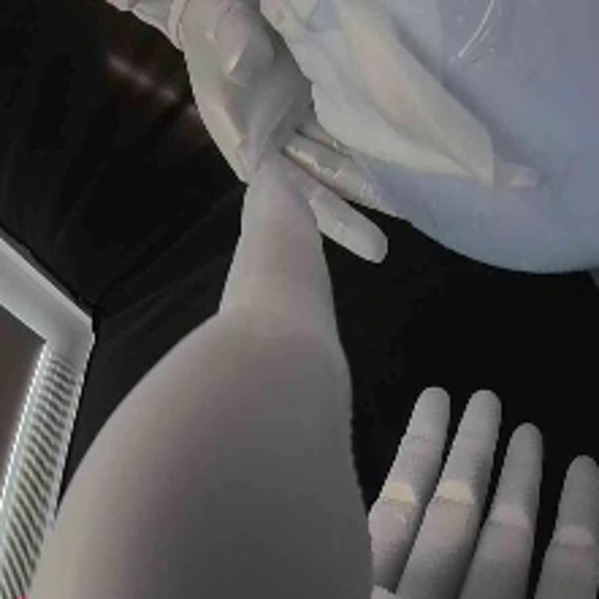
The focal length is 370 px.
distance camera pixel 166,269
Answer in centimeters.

137.5 centimeters.

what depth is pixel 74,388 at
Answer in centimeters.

142.0 centimeters.

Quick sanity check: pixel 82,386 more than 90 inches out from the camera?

No.

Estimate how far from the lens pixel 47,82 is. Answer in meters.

1.003 meters.

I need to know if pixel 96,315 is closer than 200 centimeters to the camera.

Yes.

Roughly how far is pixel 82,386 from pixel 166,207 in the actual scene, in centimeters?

73.4 centimeters.

